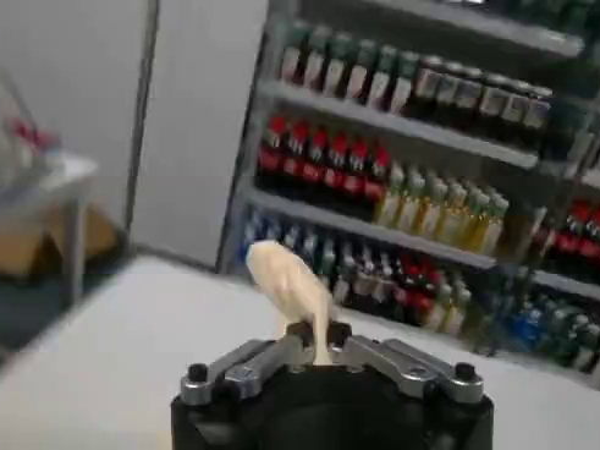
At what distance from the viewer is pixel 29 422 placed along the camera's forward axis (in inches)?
13.80

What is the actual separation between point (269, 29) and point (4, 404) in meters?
1.087

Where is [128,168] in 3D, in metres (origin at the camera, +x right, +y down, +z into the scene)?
(-0.850, -0.282, 1.990)

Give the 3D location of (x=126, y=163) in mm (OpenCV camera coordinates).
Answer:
(-860, -305, 1984)

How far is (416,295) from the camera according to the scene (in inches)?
55.92

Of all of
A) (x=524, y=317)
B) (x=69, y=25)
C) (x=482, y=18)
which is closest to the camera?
(x=482, y=18)

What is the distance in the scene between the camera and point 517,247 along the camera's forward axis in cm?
128.1

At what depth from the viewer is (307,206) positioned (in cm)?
134.5

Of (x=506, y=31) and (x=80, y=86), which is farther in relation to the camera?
(x=80, y=86)

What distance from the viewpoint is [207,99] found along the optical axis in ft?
6.138

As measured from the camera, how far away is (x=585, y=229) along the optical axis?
134.5 cm

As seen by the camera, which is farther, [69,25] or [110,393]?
[69,25]

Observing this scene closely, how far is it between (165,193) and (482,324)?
153.1 centimetres

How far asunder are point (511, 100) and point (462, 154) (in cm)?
34.8

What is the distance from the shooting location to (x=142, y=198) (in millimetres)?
2034

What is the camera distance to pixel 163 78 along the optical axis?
1.859m

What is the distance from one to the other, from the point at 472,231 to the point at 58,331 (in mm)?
1260

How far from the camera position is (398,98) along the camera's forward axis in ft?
4.197

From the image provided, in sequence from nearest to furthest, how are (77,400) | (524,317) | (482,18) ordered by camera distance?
(77,400), (482,18), (524,317)

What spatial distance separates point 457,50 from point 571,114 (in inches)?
17.85

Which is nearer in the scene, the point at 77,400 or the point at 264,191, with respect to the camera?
the point at 77,400

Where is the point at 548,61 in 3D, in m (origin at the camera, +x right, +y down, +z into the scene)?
(0.824, -0.542, 1.348)

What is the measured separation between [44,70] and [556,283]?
2.332m
